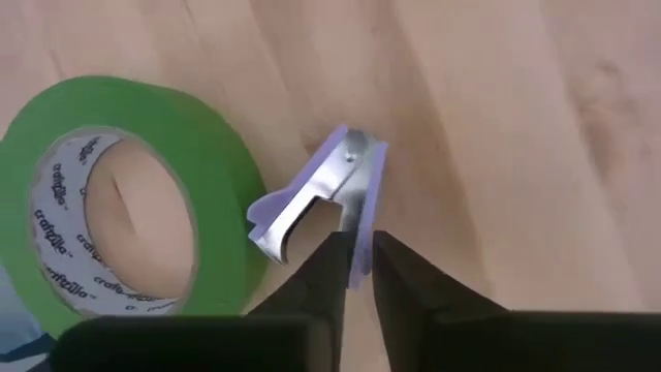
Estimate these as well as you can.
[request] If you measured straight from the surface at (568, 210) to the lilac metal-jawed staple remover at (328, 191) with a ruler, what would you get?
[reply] 3.2 in
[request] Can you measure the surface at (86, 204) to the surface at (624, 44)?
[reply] 8.7 in
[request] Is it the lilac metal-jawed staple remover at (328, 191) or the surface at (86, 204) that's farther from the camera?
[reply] the surface at (86, 204)
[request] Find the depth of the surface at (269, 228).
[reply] 4.7 in
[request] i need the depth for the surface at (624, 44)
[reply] 4.1 in
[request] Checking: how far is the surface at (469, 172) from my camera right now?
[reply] 4.7 in
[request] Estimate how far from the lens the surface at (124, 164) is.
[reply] 5.9 in
